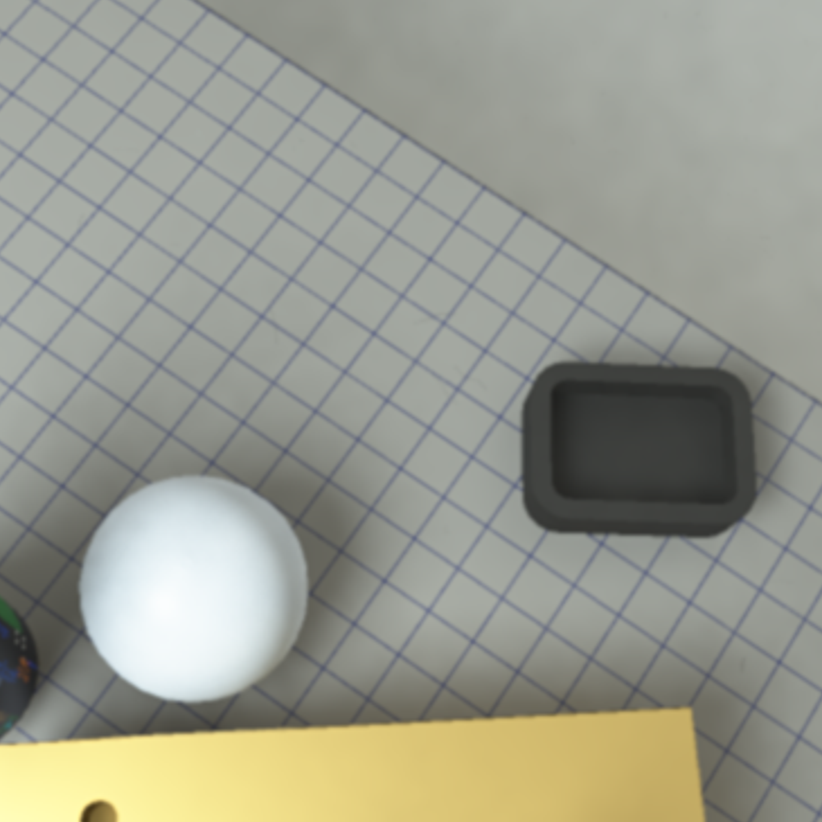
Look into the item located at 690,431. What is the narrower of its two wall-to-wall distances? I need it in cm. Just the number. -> 4.1
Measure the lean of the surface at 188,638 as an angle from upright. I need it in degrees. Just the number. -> 53
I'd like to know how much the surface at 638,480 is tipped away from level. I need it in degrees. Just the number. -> 0
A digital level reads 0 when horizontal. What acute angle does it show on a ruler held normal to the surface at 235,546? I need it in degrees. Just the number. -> 65
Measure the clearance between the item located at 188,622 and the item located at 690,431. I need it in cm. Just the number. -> 7.9
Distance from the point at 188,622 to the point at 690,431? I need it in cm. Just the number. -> 18.7
